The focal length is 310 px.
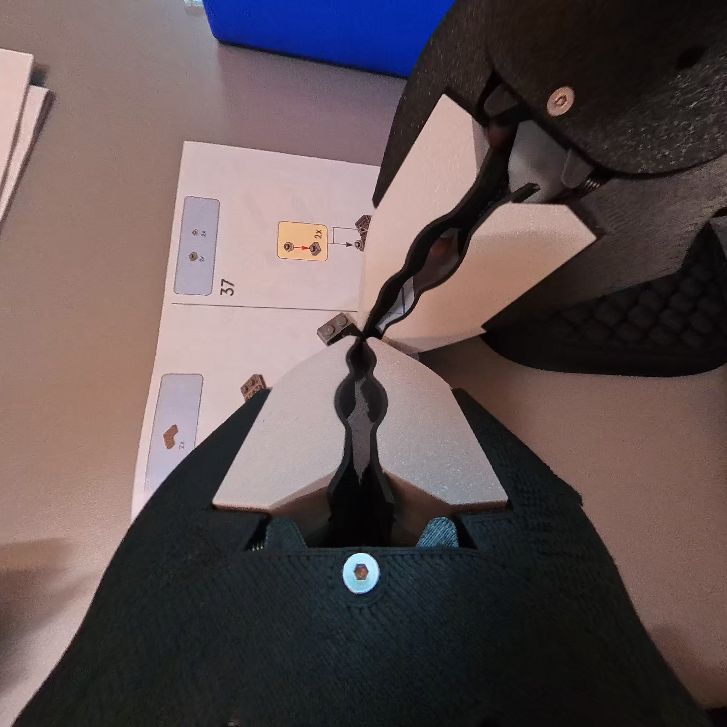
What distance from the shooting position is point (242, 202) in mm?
166

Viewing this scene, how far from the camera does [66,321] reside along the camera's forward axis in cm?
13.6

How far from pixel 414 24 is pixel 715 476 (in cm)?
31.8

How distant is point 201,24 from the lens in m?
0.188

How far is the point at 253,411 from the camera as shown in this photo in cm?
8.7

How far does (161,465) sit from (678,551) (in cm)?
26.5

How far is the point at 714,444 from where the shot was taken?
0.609 ft

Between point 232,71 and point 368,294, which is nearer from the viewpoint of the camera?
point 368,294

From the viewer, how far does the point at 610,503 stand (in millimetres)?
164

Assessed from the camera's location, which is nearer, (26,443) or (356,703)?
(356,703)

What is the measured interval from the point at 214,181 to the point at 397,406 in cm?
16.3

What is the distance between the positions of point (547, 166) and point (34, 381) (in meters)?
0.212

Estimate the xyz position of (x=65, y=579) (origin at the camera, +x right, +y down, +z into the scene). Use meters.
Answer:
(-0.112, 0.081, 0.115)

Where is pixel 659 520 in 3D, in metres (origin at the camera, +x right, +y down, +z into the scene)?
(0.162, 0.086, 0.167)

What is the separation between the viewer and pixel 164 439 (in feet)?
0.432

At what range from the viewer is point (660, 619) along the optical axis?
15.4cm

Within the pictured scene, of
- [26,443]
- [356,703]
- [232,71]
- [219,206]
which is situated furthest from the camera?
[232,71]
